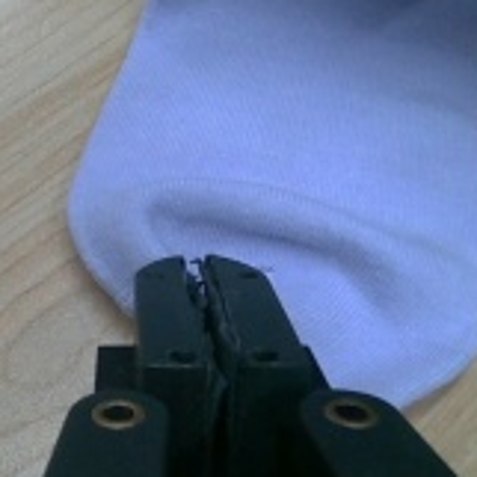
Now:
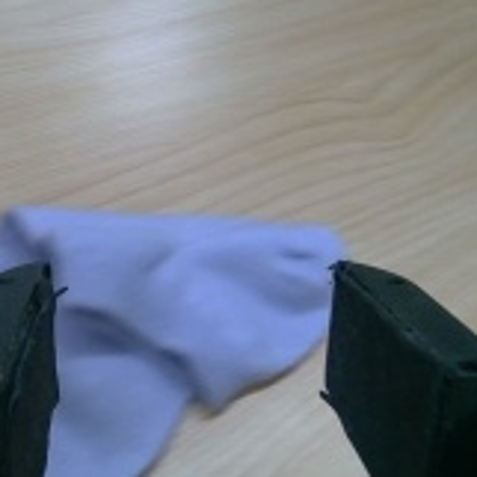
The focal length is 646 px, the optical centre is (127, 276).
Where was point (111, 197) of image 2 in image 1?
out of view
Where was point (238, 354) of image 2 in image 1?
out of view
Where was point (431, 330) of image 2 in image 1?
on the gripper
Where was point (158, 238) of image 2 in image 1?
out of view
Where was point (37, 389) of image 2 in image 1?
on the gripper
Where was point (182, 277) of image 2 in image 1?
out of view
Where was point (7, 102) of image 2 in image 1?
out of view
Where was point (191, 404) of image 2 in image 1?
out of view
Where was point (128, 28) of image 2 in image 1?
out of view
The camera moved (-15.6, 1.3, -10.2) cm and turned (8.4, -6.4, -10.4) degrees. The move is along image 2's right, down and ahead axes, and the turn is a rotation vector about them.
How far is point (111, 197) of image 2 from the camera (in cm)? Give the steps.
Match in image 1: out of view, so can't triangulate
Depth by eye ≈ 23.8 cm
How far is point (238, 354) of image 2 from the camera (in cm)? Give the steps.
Match in image 1: out of view, so can't triangulate
Depth by eye ≈ 19.0 cm
